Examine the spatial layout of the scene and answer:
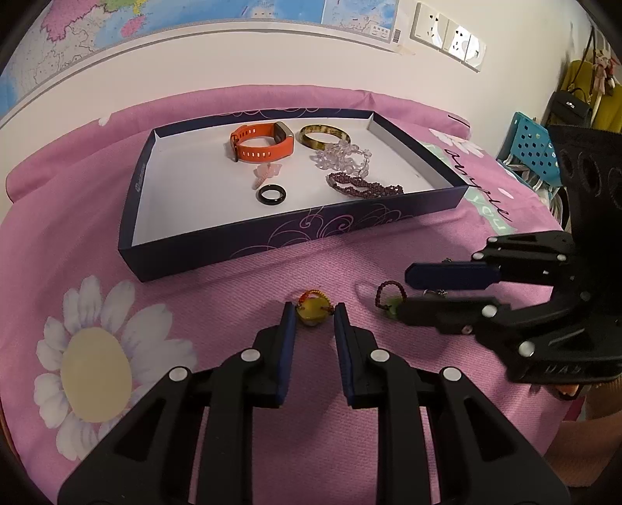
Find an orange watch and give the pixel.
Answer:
(262,144)

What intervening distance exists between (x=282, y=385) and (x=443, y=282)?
10.9 centimetres

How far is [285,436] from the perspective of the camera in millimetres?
86

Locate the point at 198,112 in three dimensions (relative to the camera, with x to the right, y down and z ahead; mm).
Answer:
(-163, -196, 270)

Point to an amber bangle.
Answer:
(324, 135)

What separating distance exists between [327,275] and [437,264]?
0.223 feet

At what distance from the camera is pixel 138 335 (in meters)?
0.102

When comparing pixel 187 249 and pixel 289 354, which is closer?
pixel 289 354

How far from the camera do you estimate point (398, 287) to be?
13.6 cm

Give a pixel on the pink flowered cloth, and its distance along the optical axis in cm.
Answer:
[241, 272], 14.1 cm

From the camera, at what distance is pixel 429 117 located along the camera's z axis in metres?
0.422

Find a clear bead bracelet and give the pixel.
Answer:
[344,157]

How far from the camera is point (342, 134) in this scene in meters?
0.274

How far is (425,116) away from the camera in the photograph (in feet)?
1.368

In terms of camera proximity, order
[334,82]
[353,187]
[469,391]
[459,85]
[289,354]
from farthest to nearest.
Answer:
[459,85] > [334,82] > [353,187] > [289,354] > [469,391]

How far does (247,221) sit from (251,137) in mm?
166

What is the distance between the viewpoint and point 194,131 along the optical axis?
0.738 feet

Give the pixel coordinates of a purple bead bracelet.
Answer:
(364,187)

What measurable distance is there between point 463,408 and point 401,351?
0.075 m

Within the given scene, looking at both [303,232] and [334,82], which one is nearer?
[303,232]

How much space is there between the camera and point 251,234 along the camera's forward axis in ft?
0.441

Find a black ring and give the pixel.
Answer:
(272, 194)

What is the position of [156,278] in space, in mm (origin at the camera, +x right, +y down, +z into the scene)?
(-98, 17, 126)
